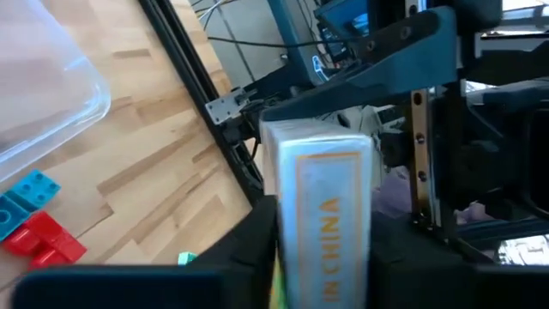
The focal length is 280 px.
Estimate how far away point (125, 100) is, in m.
0.449
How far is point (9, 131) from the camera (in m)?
0.306
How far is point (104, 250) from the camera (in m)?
0.352
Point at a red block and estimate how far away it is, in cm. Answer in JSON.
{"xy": [40, 239], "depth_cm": 27.8}
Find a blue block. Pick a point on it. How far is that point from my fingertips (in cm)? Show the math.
Where the fingertips would meet: pixel (302, 205), depth: about 11.0 cm
Blue block: pixel (33, 191), depth: about 29.1 cm
Ahead = object depth - fingertip depth = 29.1 - 11.0 = 18.1 cm
Right of the fingertips: about -26.8 cm
Down from the fingertips: about 1.8 cm
Distance = sqrt(ahead^2 + right^2 + down^2) = sqrt(18.1^2 + (-26.8)^2 + 1.8^2) = 32.4 cm
